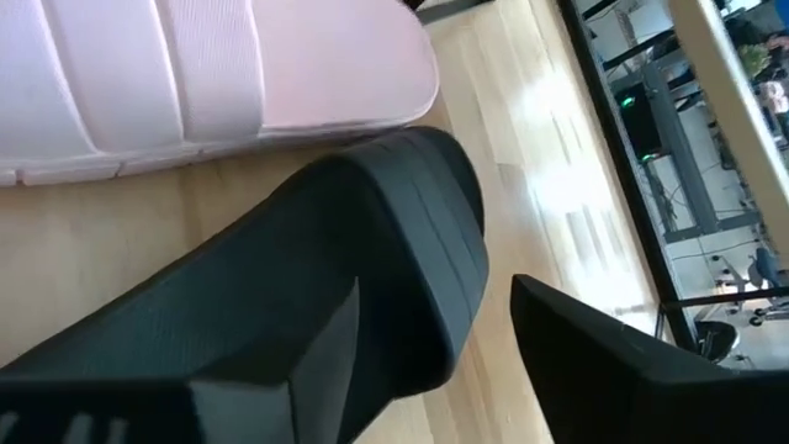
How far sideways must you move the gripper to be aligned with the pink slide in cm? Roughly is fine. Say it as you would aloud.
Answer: Left: eight centimetres
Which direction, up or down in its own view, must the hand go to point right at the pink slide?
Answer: Up
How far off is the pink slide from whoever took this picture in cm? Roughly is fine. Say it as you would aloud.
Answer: Eleven centimetres
